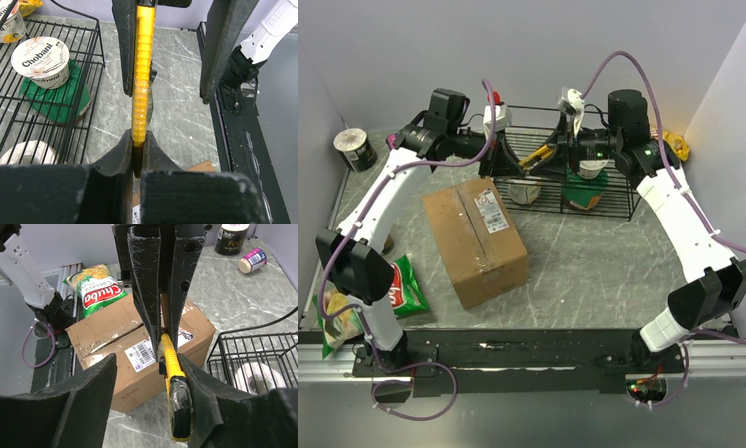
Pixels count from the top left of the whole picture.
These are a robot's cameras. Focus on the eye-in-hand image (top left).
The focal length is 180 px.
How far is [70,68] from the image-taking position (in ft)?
1.286

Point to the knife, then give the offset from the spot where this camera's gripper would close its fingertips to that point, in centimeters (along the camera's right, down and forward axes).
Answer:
[142, 70], offset (0.2, -4.2, -4.7)

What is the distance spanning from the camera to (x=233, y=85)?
1.842ft

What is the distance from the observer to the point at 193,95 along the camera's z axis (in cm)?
56.7

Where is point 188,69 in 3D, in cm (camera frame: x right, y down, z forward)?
(13.4, -14.5, 61.1)

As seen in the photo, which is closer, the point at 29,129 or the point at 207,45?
the point at 207,45

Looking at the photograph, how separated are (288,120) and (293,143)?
3.03 inches

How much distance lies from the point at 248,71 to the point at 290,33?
504 millimetres

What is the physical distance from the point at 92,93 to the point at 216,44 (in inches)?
18.27

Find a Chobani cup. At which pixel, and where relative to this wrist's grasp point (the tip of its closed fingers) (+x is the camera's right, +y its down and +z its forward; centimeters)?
(41, 63), offset (-18.3, -10.5, 16.9)

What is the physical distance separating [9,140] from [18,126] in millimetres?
38

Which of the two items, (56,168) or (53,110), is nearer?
(56,168)

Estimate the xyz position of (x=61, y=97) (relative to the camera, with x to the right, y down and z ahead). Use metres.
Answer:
(-0.177, -0.032, 0.367)

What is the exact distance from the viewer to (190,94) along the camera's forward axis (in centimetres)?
56.7

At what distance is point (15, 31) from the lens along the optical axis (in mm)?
371

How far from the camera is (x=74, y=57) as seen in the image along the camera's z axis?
565mm

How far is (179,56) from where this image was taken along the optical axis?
0.630m

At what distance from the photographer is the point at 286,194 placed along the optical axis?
0.470m

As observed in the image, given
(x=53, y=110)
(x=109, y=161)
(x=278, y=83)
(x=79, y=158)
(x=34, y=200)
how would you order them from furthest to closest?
(x=278, y=83) → (x=79, y=158) → (x=53, y=110) → (x=109, y=161) → (x=34, y=200)
